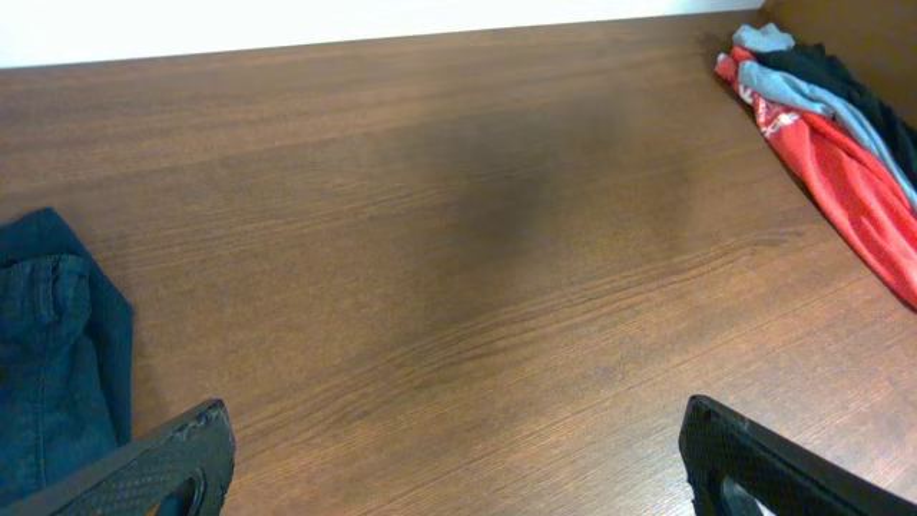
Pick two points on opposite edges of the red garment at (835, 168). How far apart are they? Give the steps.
Real size: about 8.4 cm
Endpoints: (809, 190), (862, 148)
Apparent size = sqrt((862 - 809)^2 + (190 - 148)^2) = 68 px
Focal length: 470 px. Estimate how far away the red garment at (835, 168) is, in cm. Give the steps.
Distance from the camera = focal length * real size / apparent size = 470 * 8.4 / 68 = 58.1 cm
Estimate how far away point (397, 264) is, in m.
0.424
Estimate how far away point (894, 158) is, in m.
0.621
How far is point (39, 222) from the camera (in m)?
0.352
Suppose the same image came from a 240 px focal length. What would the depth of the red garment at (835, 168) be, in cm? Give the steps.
Distance from the camera = focal length * real size / apparent size = 240 * 8.4 / 68 = 29.6 cm
